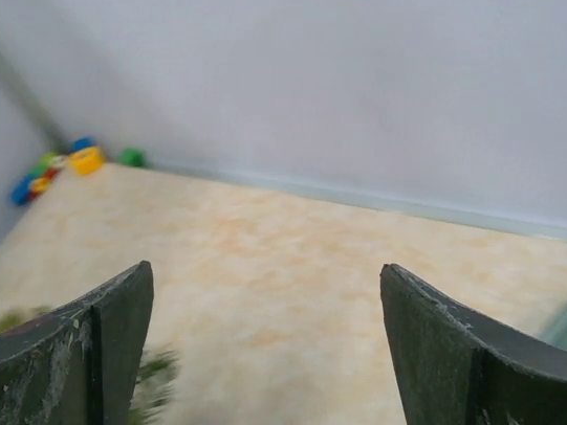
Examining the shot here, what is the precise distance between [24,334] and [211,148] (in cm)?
75.3

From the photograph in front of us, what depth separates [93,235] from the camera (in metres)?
0.806

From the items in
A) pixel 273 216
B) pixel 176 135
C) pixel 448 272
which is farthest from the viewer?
pixel 176 135

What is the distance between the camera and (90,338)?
96 mm

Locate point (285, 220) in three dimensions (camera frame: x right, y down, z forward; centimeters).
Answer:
(0.3, 1.3, 74.4)

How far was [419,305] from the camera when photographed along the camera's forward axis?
111 mm

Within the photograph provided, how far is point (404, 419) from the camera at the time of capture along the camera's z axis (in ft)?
1.741

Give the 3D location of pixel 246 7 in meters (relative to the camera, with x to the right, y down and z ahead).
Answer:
(-0.046, -0.258, 0.566)

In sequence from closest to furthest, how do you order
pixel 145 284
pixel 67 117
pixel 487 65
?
pixel 145 284
pixel 487 65
pixel 67 117

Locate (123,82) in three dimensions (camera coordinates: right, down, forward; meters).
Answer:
(-0.272, -0.221, 0.761)

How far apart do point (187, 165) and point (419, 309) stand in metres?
0.813

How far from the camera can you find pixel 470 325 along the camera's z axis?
0.094 meters

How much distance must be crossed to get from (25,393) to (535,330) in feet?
2.027

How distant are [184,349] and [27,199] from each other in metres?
0.523

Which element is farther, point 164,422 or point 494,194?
point 494,194

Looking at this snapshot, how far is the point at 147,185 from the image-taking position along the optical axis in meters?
0.859

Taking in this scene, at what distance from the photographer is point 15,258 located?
0.809m

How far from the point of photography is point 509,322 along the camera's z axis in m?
0.575

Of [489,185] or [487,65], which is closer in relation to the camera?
[487,65]

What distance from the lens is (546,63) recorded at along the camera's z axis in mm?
485

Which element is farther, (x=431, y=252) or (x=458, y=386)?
(x=431, y=252)

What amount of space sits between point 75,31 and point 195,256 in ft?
1.322

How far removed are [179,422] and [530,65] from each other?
59.4cm
